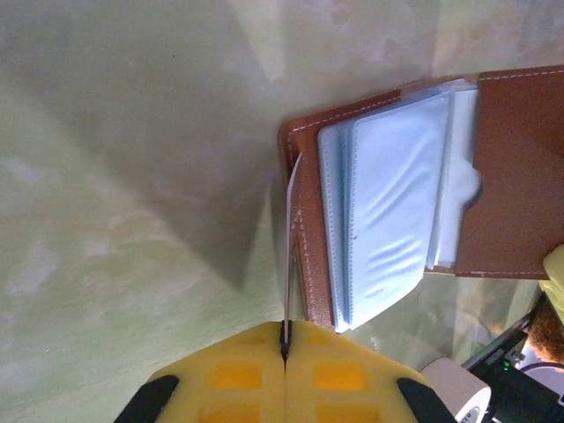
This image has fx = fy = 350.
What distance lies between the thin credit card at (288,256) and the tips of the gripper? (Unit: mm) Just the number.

35

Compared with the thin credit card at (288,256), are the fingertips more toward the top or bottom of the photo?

bottom

